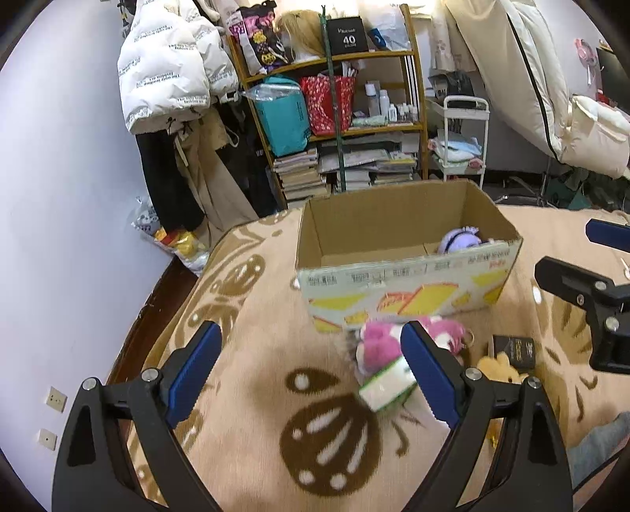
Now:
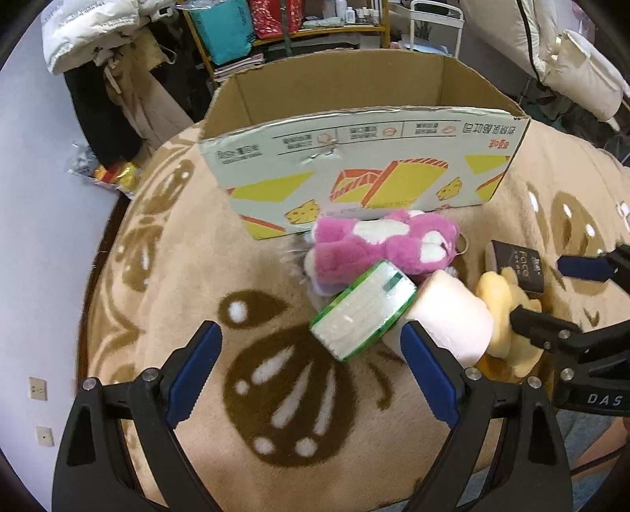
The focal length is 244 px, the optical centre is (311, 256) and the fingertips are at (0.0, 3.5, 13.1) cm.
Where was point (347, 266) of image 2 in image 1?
[384, 356]
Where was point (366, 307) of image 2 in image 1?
[393, 381]
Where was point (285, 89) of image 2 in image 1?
[346, 216]
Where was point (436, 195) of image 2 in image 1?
[451, 305]
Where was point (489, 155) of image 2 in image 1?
[490, 273]
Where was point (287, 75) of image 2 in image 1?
[347, 207]
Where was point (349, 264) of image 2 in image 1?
[385, 355]
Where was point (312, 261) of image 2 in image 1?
[361, 353]
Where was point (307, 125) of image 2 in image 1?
[367, 269]
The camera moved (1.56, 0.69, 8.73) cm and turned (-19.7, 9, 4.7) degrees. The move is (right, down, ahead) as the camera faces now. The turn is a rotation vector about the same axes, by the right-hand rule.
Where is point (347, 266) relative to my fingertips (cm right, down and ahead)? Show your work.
Same point in image 1: (384, 356)
Lens distortion: small
Corrected for the turn = (384, 356) rotated by (19.7, -9, -4.7) degrees = (344, 261)
Shift in y = 261 − 266 = -5 px, too small to triangulate
Estimated depth ≈ 15.4 cm
Right of the camera = (x − centre x) × depth / focal length = (347 − 311) × 15.4 / 244 = 2.3 cm
Down from the camera = (y − centre y) × depth / focal length = (266 − 256) × 15.4 / 244 = 0.6 cm
Offset = (right, down, depth) − fingertips = (2.3, 0.6, 15.4) − (0.0, 3.5, 13.1) = (2.3, -2.9, 2.3) cm
Between the fingers? no
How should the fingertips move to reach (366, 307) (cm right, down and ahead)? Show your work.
Same point in image 1: (393, 381)
Lens distortion: too large to triangulate
Estimated depth ≈ 11.5 cm
Right of the camera = (x − centre x) × depth / focal length = (366 − 311) × 11.5 / 244 = 2.6 cm
Down from the camera = (y − centre y) × depth / focal length = (307 − 256) × 11.5 / 244 = 2.4 cm
Offset = (right, down, depth) − fingertips = (2.6, 2.4, 11.5) − (0.0, 3.5, 13.1) = (2.6, -1.1, -1.6) cm
Between the fingers? maybe
